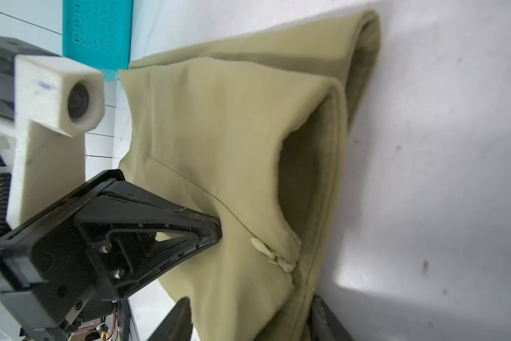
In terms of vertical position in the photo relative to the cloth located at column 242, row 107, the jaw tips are further down.
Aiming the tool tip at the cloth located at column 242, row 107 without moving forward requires 0.4 centimeters to the left and 7.4 centimeters up.
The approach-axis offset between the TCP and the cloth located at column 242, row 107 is 3.9 centimeters.
